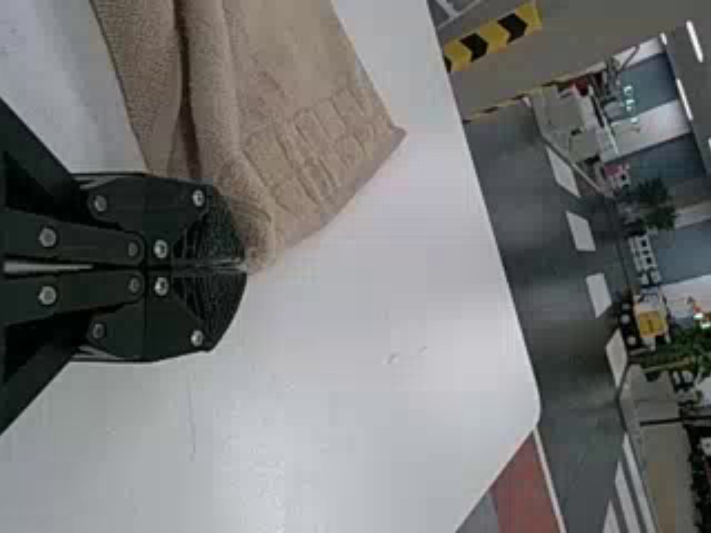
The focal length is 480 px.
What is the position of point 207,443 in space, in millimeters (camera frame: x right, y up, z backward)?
(-70, -85, -241)

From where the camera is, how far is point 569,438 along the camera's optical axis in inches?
140.93

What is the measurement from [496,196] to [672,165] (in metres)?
11.194

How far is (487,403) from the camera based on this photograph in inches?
18.66

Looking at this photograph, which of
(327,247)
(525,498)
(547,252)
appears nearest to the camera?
(327,247)

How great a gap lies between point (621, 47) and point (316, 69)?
267.9 cm

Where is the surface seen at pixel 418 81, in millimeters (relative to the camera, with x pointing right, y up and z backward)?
(76, 221, -568)

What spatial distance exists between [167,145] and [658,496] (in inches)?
303.53

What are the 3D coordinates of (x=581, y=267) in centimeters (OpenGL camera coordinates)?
(297.6, -1.5, -608.0)

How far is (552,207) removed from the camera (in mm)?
5563

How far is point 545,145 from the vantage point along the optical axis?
20.861ft

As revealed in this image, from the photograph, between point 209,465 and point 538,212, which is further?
point 538,212

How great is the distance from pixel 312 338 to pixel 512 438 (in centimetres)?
30.0

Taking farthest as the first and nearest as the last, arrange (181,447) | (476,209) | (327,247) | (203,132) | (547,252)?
(547,252) → (476,209) → (327,247) → (203,132) → (181,447)

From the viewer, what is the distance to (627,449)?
5.265 m

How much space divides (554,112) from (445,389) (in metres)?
7.134

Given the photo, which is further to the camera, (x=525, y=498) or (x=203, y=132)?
(x=525, y=498)

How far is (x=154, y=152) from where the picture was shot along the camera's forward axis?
11.05 inches

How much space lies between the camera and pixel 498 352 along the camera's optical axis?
1.747ft

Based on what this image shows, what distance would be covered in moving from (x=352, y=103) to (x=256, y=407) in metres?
0.271

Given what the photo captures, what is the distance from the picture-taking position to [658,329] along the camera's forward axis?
743.0 centimetres

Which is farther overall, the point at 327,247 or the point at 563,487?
the point at 563,487

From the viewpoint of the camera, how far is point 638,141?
12188 millimetres
